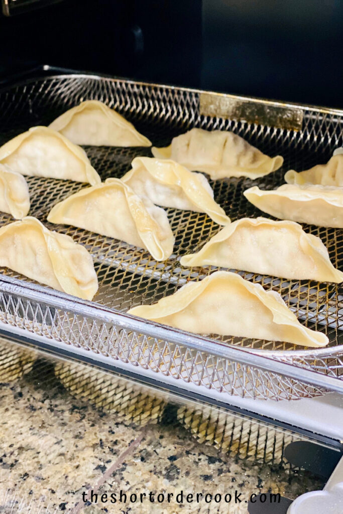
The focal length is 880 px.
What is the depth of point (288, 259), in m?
0.432
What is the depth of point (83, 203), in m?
0.486
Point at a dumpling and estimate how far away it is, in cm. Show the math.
Pixel: (230, 311)
Opposite edges: (130, 309), (324, 335)
Apparent span = √((324 - 130)² + (335 - 309)²) = 196 px
True span ≈ 8.8 cm
Depth = focal length × true span / apparent span = 880 × 8.8 / 196 = 39.5 cm
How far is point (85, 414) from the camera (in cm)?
37.9
